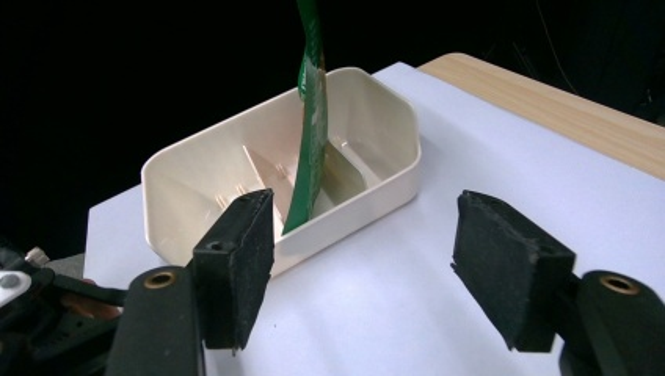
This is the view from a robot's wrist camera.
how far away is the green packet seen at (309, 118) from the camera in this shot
22.7 centimetres
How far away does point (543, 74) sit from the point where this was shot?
124.6 centimetres
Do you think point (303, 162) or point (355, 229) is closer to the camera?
Point (303, 162)
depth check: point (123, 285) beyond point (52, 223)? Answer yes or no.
No
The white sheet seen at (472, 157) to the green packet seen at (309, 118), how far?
20.7 centimetres
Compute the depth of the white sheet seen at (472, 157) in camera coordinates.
35.5 centimetres
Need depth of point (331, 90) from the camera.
38.0 centimetres
